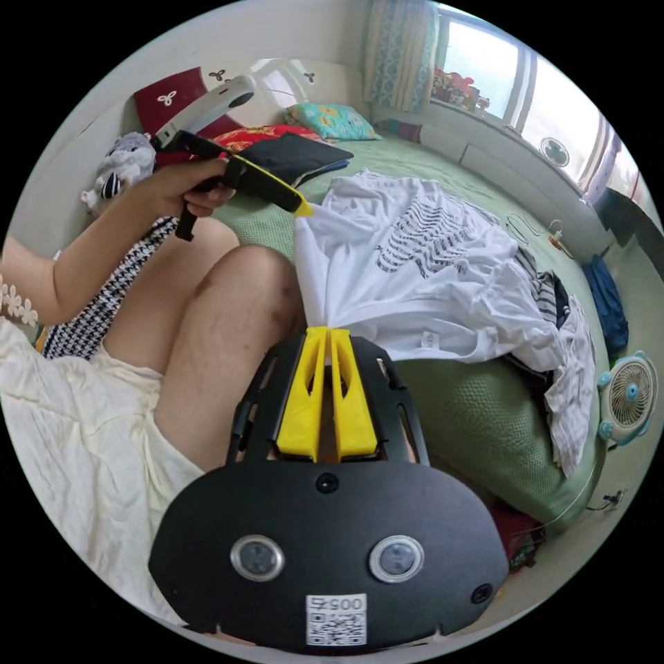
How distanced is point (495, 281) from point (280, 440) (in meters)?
0.35

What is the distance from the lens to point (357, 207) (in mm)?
359

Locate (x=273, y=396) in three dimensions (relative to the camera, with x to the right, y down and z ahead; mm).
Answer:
(-25, 25, 75)

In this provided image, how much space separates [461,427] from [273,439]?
27.6 centimetres

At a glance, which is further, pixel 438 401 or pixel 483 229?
pixel 483 229

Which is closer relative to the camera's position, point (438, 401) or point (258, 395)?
point (258, 395)

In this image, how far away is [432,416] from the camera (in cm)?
24.1

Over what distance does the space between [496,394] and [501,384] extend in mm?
19

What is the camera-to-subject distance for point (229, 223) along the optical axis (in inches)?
14.12

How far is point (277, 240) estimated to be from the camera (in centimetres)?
33.5

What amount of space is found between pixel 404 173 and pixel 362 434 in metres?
0.77

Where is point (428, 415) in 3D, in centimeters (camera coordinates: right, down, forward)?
(13.7, 11.5, 24.4)

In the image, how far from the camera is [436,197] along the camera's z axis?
17.23 inches

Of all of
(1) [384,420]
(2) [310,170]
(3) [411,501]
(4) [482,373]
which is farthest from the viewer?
(2) [310,170]

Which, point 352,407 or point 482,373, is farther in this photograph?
point 482,373

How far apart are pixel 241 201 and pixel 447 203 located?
56.8 centimetres

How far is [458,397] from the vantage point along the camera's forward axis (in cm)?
22.2

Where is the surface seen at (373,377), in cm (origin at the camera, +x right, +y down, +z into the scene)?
(1.8, 1.9, 8.4)

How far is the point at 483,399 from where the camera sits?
21.1 cm

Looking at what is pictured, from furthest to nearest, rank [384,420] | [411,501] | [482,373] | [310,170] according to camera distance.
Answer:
1. [310,170]
2. [482,373]
3. [384,420]
4. [411,501]

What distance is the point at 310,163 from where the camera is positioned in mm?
369

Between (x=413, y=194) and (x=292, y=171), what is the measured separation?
1.058 feet

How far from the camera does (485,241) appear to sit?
0.30 meters
